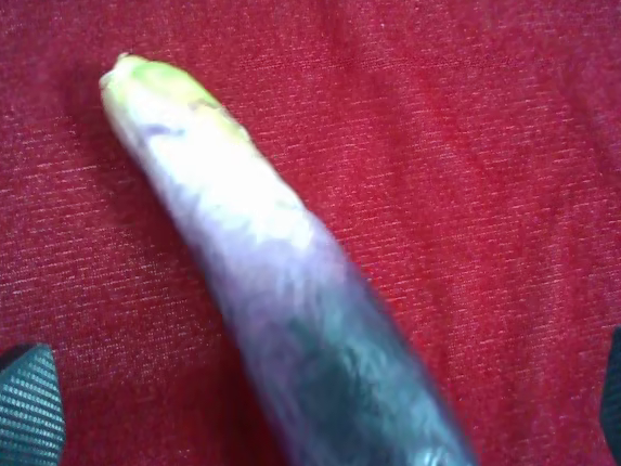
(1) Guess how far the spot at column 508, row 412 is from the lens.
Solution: About 20.5 centimeters.
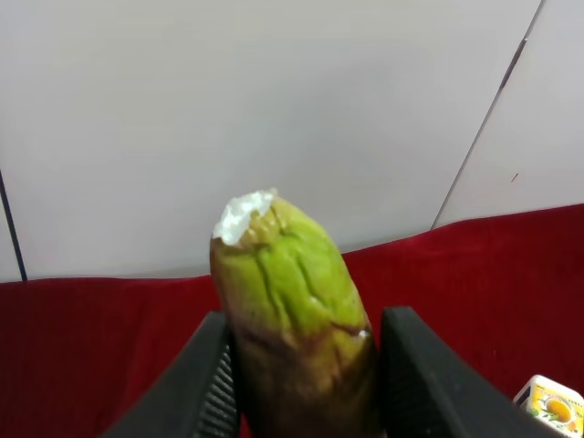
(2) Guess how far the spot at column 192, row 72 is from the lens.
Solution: About 37.6 centimeters.
